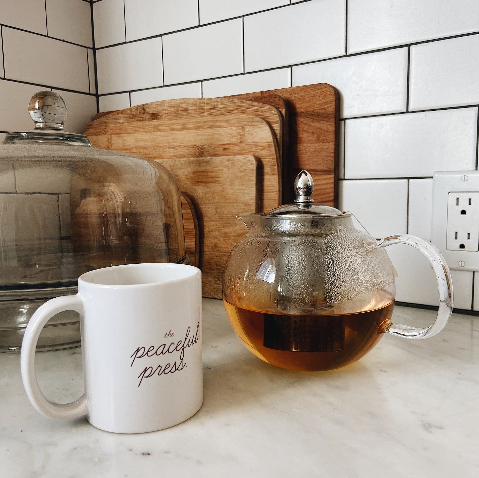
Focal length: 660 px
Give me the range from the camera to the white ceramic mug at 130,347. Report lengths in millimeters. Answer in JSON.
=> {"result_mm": 436}
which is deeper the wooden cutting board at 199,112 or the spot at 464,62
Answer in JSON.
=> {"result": "wooden cutting board at 199,112"}
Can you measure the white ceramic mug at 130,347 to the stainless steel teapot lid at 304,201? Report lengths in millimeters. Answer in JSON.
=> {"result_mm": 185}
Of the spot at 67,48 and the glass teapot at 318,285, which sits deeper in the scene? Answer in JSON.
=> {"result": "spot at 67,48"}
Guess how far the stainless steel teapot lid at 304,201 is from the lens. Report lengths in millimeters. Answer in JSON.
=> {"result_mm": 530}
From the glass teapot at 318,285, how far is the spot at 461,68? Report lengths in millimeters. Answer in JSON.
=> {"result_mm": 300}
